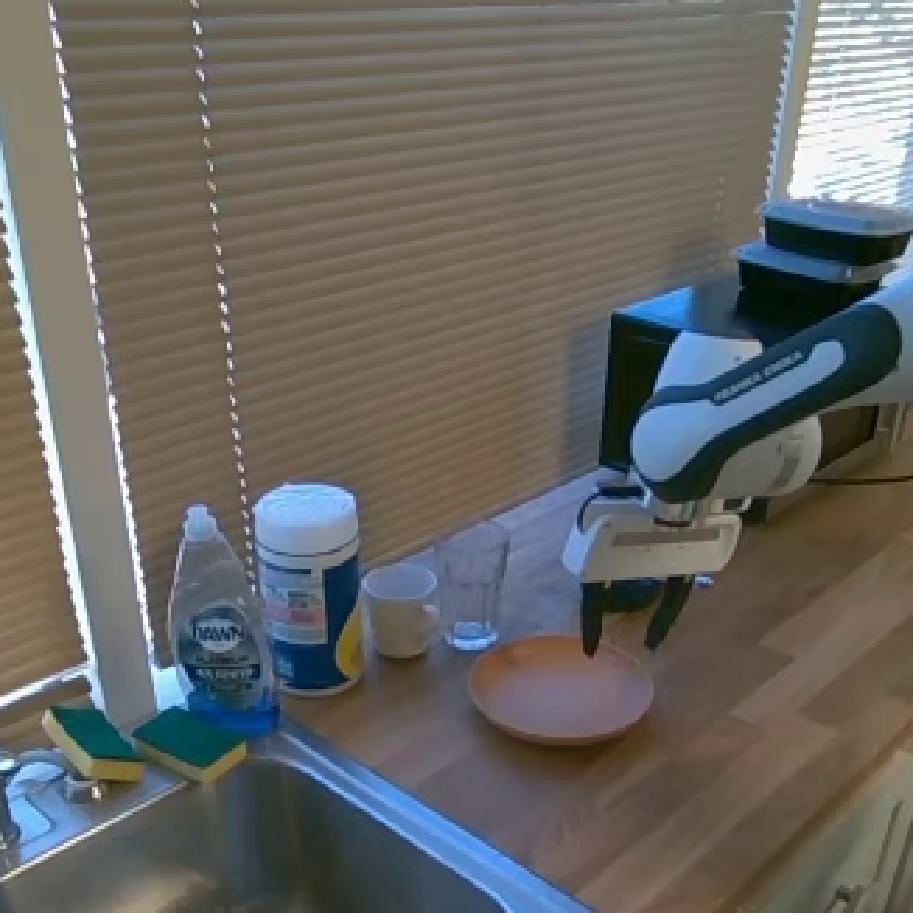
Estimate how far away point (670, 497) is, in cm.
95.7
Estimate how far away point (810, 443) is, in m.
0.982
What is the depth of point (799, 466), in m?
0.983
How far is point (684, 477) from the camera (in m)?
0.935
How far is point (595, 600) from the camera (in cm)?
114.3
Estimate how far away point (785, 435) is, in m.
0.966
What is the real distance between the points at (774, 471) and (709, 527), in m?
0.182
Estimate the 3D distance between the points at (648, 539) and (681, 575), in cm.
8.1
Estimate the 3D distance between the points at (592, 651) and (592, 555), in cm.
12.5
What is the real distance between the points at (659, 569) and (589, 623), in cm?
8.9
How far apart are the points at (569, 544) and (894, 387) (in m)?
0.361
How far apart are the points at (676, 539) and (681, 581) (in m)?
0.061
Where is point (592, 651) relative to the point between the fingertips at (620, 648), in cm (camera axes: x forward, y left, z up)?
-3.3, 3.6, -0.2
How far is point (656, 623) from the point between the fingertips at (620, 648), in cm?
4.9
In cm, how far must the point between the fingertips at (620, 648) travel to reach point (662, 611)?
5.9
